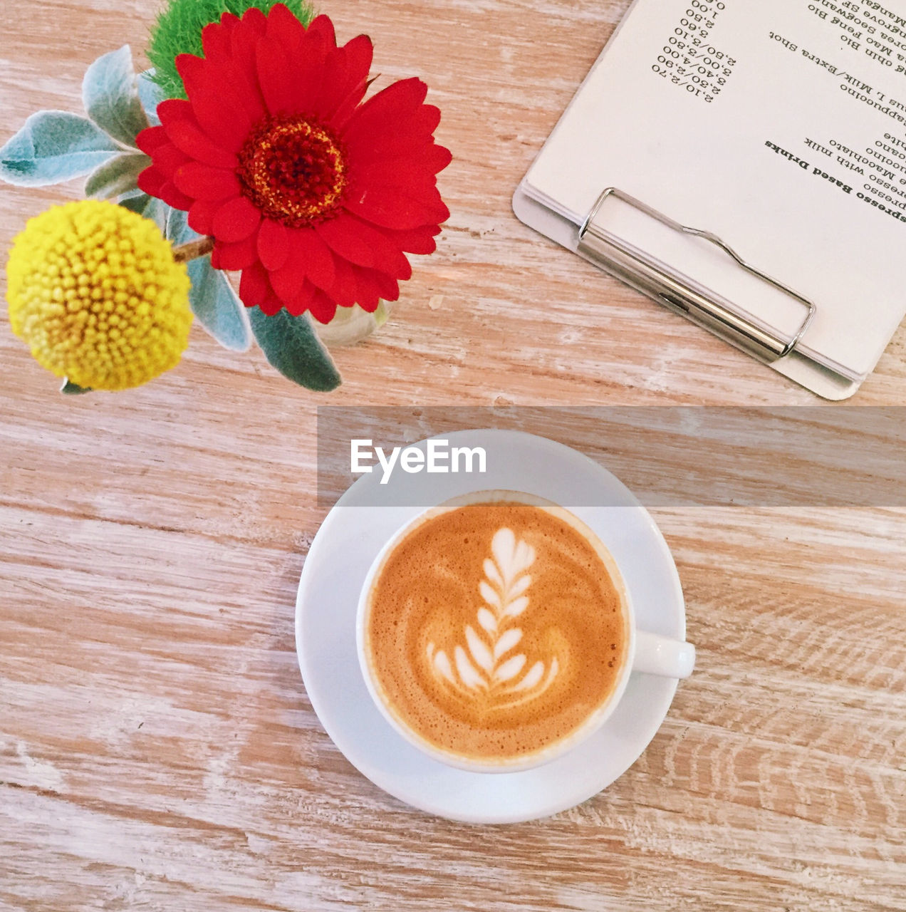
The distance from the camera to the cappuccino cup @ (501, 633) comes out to 45.0cm.
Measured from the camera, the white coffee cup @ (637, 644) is 44.1cm away.
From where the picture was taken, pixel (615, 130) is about 46.9cm away.
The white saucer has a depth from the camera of 46.4cm.
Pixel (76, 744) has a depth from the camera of 47.0cm.
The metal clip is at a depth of 46.8cm.
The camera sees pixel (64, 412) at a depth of 47.5cm.
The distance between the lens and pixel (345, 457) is 47.8cm.
